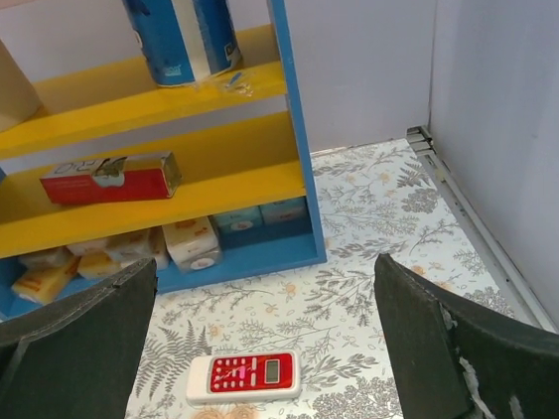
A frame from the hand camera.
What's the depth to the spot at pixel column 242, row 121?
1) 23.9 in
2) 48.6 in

1)

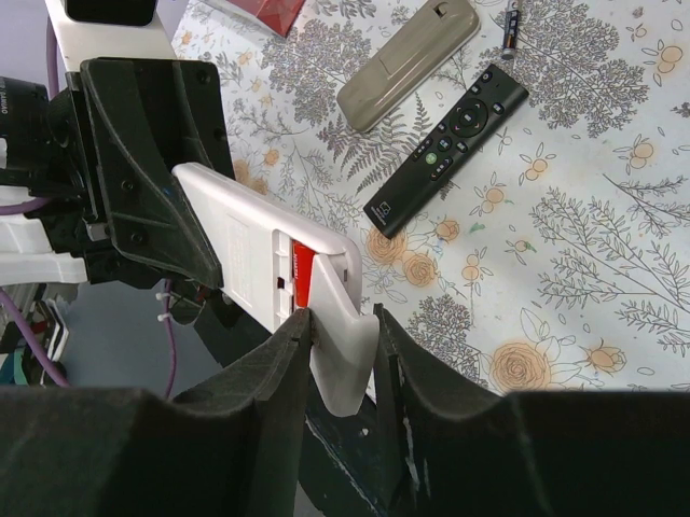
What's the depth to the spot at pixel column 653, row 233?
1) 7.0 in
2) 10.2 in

2)

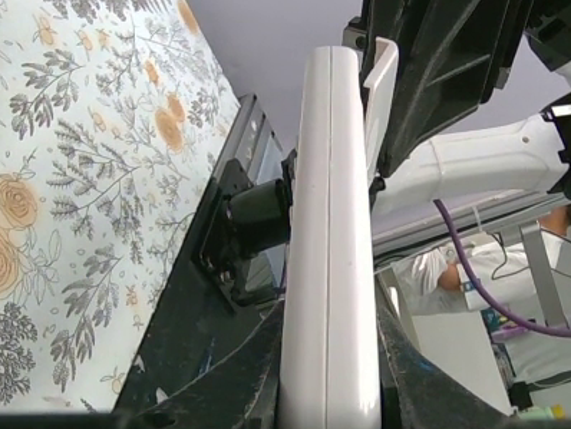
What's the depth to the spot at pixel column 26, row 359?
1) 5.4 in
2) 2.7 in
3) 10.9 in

3)

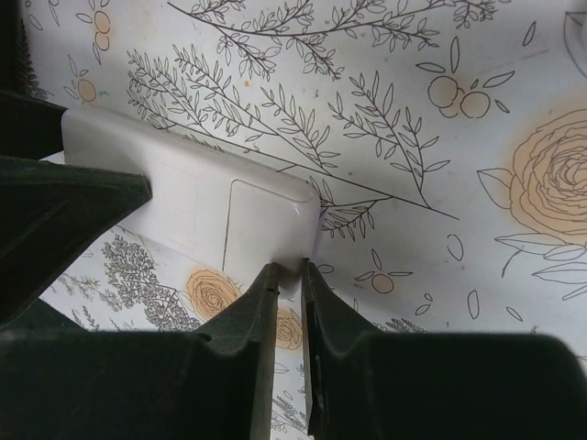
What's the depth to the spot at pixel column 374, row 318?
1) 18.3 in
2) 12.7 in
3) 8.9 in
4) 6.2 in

4)

